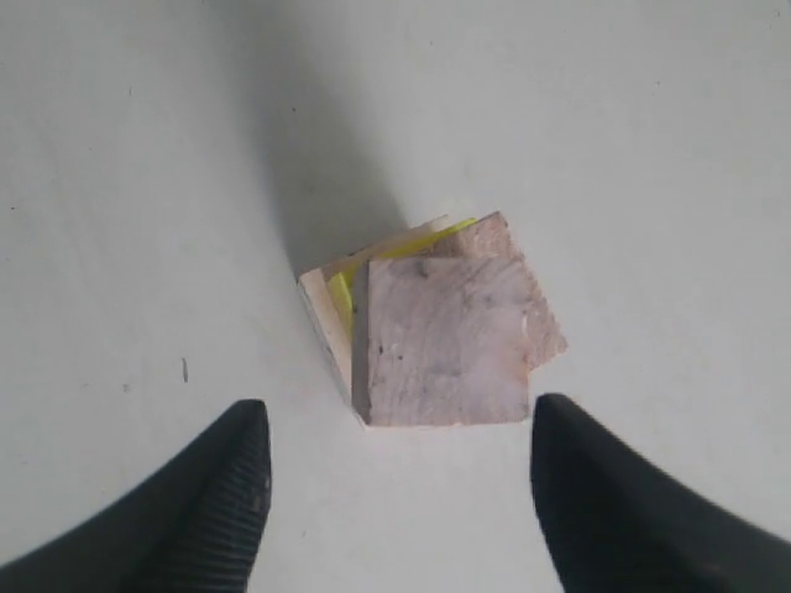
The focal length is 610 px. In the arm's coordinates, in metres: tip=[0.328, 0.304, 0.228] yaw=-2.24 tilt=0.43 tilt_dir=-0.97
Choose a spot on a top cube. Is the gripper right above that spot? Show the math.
Top cube: pixel (445, 340)
Spot straight below the gripper: (387, 422)
Gap right in the image ≈ 0.014 m
Gap up in the image ≈ 0.019 m
Image right, in the arm's axes = (cos(yaw), sin(yaw)) = (cos(-2.24), sin(-2.24)) = (-0.620, -0.784)
Image up, in the arm's axes = (-sin(yaw), cos(yaw)) = (0.784, -0.620)
Move = gap right * image right + gap up * image up = 0.014 * (-0.620, -0.784) + 0.019 * (0.784, -0.620) = (0.006, -0.023) m
New position = tip + move = (0.328, 0.304) + (0.006, -0.023) = (0.334, 0.281) m
Distance to move = sqrt(0.006^2 + (-0.023)^2) = 0.024 m
Lined up (within 0.02 m)? 0.024 >= 0.02, so no
